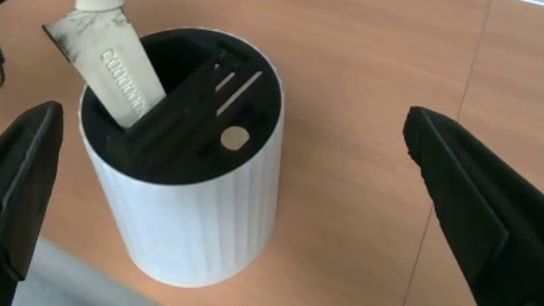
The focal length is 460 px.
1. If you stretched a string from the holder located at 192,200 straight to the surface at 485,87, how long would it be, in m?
Approximately 0.434 m.
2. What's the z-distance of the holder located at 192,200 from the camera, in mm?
Depth: 306 mm.
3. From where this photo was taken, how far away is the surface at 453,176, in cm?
Maybe 11.2 cm.
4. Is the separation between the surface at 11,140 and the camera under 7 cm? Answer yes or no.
No.
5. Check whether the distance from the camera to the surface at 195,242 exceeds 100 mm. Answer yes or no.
Yes.
